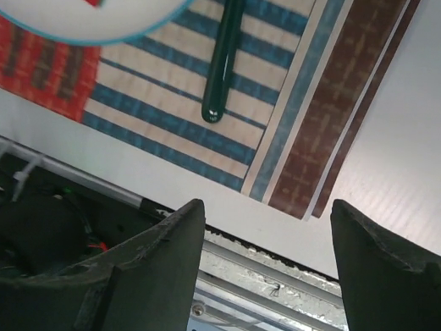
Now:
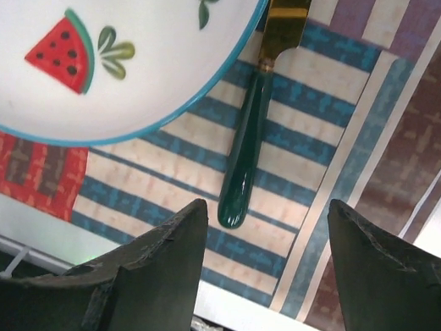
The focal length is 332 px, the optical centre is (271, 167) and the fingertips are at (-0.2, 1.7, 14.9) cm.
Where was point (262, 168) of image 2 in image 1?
[237, 72]
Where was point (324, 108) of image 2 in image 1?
[285, 20]
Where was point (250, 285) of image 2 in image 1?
[225, 171]
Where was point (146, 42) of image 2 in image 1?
out of view
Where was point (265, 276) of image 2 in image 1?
[238, 164]
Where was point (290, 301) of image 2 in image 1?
[258, 184]
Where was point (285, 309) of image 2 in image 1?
[253, 191]
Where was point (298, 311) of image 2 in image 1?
[264, 193]
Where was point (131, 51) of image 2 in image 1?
out of view
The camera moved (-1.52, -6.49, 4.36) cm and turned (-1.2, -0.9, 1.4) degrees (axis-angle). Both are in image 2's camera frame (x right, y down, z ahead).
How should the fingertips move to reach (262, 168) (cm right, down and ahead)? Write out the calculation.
Same point in image 1: (237, 72)
Lens distortion: small
Without the rotation = (237, 72) rotated by (1.2, 0.9, -1.4) degrees = (240, 65)
Shift in y = 65 - 168 = -103 px
Pixels from centre = 65 - 167 = -102 px
Depth = (focal length × move down - pixels from centre × move ahead) / shift = (332 × (-6.49) - (-102) × 4.36) / (-103) = (-2154.68 - (-444.72)) / (-103) = -1709.96 / (-103) = 16.6 cm
Right of the camera = (x - centre x) × depth / focal length = (262 - 271) × 16.6 / 332 = -0.5 cm
Down from the camera = (y - centre y) × depth / focal length = (168 - 167) × 16.6 / 332 = 0.1 cm
Offset = (right, down, depth) - fingertips = (-0.5, 0.1, 16.6) - (-0.2, 1.7, 14.9) = (-0.3, -1.6, 1.7) cm
Would the fingertips close on that exact spot? no
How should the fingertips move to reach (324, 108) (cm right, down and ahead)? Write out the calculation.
Same point in image 1: (285, 20)
Lens distortion: small
Without the rotation = (285, 20) rotated by (1.2, 0.9, -1.4) degrees = (287, 11)
Shift in y = 11 - 108 = -97 px
Pixels from centre = 11 - 167 = -156 px
Depth = (focal length × move down - pixels from centre × move ahead) / shift = (332 × (-6.49) - (-156) × 4.36) / (-97) = (-2154.68 - (-680.16)) / (-97) = -1474.52 / (-97) = 15.2 cm
Right of the camera = (x - centre x) × depth / focal length = (324 - 271) × 15.2 / 332 = 2.4 cm
Down from the camera = (y - centre y) × depth / focal length = (108 - 167) × 15.2 / 332 = -2.7 cm
Offset = (right, down, depth) - fingertips = (2.4, -2.7, 15.2) - (-0.2, 1.7, 14.9) = (2.6, -4.4, 0.3) cm
Would the fingertips close on that exact spot? no
